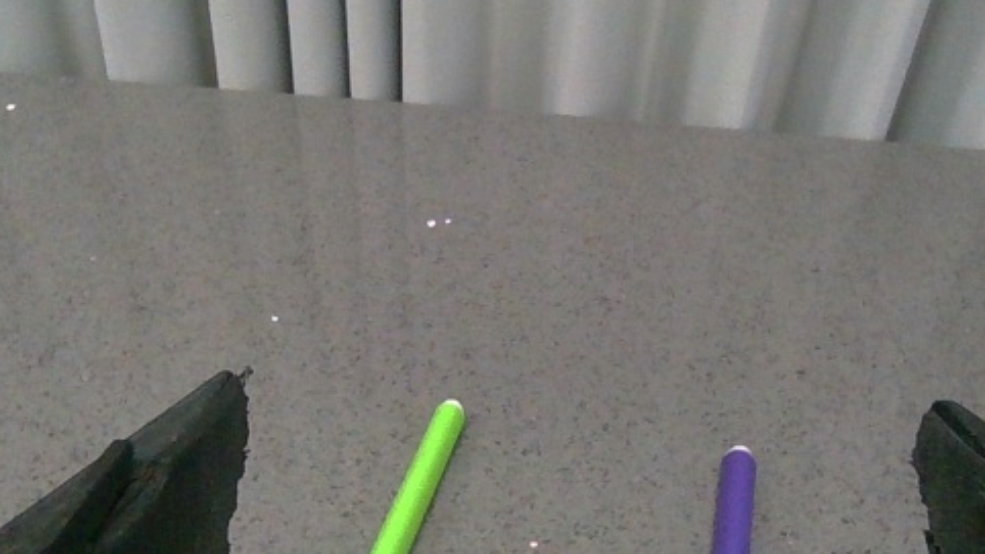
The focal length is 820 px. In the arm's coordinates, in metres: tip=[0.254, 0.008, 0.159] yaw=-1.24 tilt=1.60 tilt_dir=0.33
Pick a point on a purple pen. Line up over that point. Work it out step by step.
Purple pen: pixel (728, 548)
Going straight down, the gripper lands: below the picture
Gap right in the picture ≈ 0.094 m
Gap up in the picture ≈ 0.160 m
Picture right, in the arm's axes = (cos(yaw), sin(yaw)) = (cos(-1.24), sin(-1.24)) = (0.325, -0.946)
Picture up, in the arm's axes = (-sin(yaw), cos(yaw)) = (0.946, 0.325)
Move = gap right · picture right + gap up · picture up = 0.094 · (0.325, -0.946) + 0.160 · (0.946, 0.325) = (0.182, -0.037) m
Goal = tip + move = (0.254, 0.008) + (0.182, -0.037) = (0.436, -0.029) m
Length of the move = √(0.182² + (-0.037)²) = 0.186 m
Lined up before the move (within 0.02 m)? 0.186 ≥ 0.02, so no
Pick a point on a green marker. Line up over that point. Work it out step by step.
Green marker: pixel (403, 528)
Going straight down, the gripper lands: below the picture
Gap right in the picture ≈ -0.044 m
Gap up in the picture ≈ 0.166 m
Picture right, in the arm's axes = (cos(yaw), sin(yaw)) = (cos(-1.24), sin(-1.24)) = (0.325, -0.946)
Picture up, in the arm's axes = (-sin(yaw), cos(yaw)) = (0.946, 0.325)
Move = gap right · picture right + gap up · picture up = -0.044 · (0.325, -0.946) + 0.166 · (0.946, 0.325) = (0.143, 0.096) m
Goal = tip + move = (0.254, 0.008) + (0.143, 0.096) = (0.397, 0.104) m
Length of the move = √(0.143² + 0.096²) = 0.172 m
Lined up before the move (within 0.02 m)? 0.172 ≥ 0.02, so no
